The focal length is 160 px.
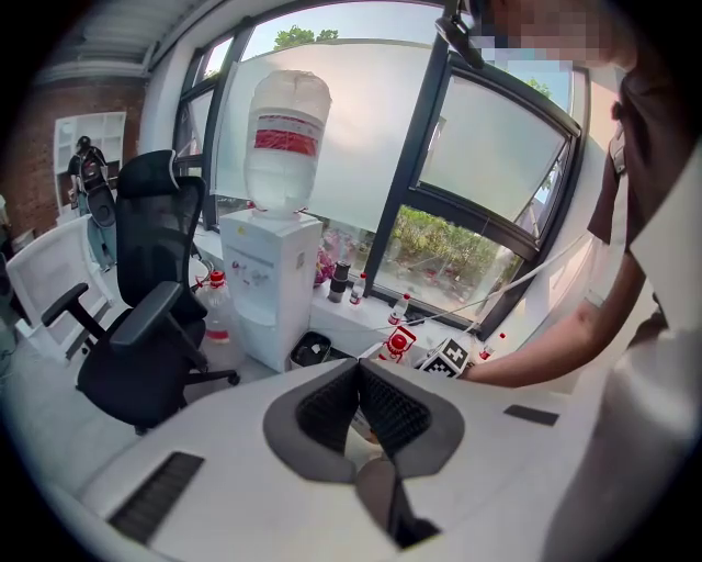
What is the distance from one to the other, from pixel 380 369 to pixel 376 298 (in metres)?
1.035

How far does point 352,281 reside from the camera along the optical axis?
1.130 meters

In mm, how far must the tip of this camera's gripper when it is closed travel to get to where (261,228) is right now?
486

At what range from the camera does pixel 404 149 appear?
0.663m

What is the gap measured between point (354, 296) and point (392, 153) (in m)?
0.836

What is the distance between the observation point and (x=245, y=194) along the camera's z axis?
44.16 inches

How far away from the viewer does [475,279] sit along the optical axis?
3.301 ft

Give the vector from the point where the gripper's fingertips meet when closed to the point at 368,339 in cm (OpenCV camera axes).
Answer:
(6.4, 28.9, 79.6)

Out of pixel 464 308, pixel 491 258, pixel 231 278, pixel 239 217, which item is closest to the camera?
pixel 239 217

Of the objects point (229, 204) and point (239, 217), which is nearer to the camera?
point (239, 217)

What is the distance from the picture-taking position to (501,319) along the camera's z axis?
872 millimetres

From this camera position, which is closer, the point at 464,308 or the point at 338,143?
the point at 338,143

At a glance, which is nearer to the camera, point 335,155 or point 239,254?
point 239,254

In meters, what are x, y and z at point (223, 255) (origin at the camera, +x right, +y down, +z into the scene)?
(-0.517, -0.096, 0.543)

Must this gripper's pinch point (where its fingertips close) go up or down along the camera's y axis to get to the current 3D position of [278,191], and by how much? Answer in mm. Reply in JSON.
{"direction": "up", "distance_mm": 327}

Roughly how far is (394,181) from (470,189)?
514 mm

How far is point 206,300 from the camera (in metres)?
0.637

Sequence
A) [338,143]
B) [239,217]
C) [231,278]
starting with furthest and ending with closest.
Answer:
[338,143] > [231,278] > [239,217]

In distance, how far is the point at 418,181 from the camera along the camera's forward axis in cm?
73.9

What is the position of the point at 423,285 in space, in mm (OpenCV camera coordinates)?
(484, 45, 1118)

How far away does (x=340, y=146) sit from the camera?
82.4cm

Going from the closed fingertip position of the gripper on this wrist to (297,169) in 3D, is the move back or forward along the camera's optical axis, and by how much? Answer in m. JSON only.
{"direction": "forward", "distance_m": 0.325}

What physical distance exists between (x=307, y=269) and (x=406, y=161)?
2.291 ft

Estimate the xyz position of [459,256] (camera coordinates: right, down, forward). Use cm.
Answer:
(67.3, -15.2, 96.8)

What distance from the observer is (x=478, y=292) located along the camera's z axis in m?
1.042

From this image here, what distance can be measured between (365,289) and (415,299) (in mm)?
386

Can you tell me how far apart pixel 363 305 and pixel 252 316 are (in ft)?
2.036
